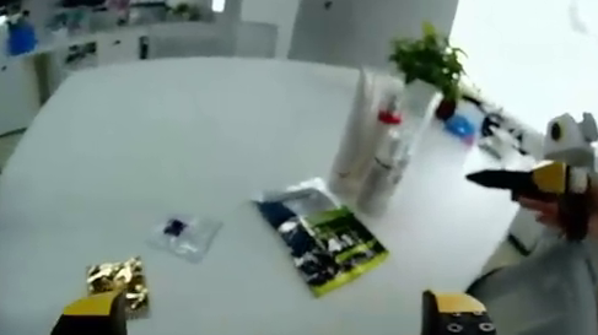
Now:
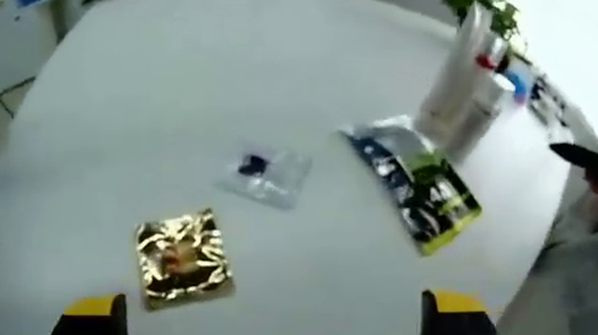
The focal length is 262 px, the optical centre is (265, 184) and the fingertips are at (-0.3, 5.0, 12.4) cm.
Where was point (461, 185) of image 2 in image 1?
[367, 234]
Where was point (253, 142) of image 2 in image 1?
[178, 209]
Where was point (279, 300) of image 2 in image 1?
[183, 325]
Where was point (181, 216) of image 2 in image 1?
[119, 261]
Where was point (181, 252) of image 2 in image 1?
[117, 286]
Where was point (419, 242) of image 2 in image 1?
[312, 286]
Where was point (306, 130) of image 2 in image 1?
[223, 199]
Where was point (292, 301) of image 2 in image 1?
[193, 326]
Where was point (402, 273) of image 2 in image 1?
[291, 310]
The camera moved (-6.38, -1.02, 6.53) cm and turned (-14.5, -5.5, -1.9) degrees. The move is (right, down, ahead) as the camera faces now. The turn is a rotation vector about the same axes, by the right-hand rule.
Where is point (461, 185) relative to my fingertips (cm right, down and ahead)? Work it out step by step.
Same point in image 1: (367, 234)
Lens distortion: too large to triangulate
Depth by eye ≈ 23.6 cm
Right of the camera ≈ 22.2 cm
Down from the camera ≈ 0.2 cm
Offset = (right, down, depth) − fingertips = (22.2, 0.2, 23.6) − (-0.3, 5.0, 12.4) = (22.5, -4.8, 11.2) cm
Between the fingers? no
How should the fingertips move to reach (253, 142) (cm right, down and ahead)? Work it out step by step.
Same point in image 1: (178, 209)
Lens distortion: too large to triangulate
Depth by eye ≈ 24.2 cm
Right of the camera = (x − centre x) × depth ÷ focal length = (253 − 265) × 24.2 ÷ 262 = -1.1 cm
Down from the camera = (y − centre y) × depth ÷ focal length = (142 − 184) × 24.2 ÷ 262 = -3.9 cm
Offset = (right, down, depth) − fingertips = (-1.1, -3.9, 24.2) − (-0.3, 5.0, 12.4) = (-0.8, -8.9, 11.8) cm
Between the fingers? no
